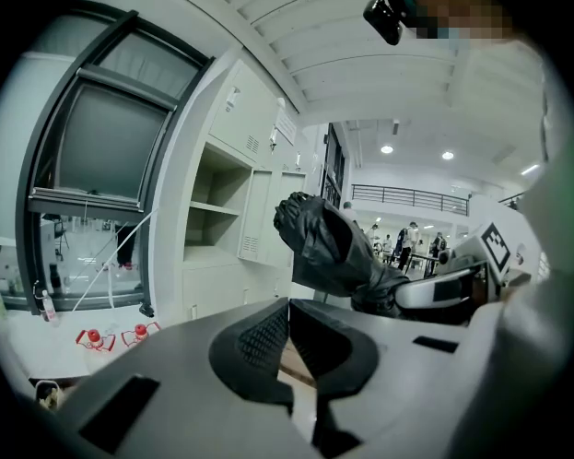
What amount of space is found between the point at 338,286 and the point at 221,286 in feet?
1.83

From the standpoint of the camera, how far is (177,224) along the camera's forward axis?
1.209ft

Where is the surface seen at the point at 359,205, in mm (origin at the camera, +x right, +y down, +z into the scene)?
(3152, -1062, 5576)

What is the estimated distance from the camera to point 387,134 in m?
3.92

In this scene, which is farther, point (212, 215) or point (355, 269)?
point (212, 215)

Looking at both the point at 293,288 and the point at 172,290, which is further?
the point at 293,288

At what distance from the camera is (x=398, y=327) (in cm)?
4.8

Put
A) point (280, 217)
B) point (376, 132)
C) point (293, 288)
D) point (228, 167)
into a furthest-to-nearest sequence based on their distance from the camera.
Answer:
point (376, 132), point (293, 288), point (228, 167), point (280, 217)

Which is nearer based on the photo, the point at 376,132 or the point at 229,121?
the point at 229,121

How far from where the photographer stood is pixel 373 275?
12.8 cm

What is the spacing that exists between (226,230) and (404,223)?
6521 mm

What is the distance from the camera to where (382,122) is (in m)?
3.50

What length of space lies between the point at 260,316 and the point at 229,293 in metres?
0.61

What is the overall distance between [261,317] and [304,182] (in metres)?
0.56

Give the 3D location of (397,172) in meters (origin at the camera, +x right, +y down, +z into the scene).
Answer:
(4.922, -2.536, 4.984)

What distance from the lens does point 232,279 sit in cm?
58.9

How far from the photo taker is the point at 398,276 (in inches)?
4.91

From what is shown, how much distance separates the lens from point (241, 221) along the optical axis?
2.027 feet

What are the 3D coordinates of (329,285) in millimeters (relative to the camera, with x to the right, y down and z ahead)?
(44, 58, 135)

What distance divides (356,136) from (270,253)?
6.16 m

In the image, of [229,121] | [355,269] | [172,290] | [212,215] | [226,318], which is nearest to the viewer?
[226,318]

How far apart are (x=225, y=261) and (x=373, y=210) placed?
246.97 inches

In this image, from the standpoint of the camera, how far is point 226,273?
0.55 metres
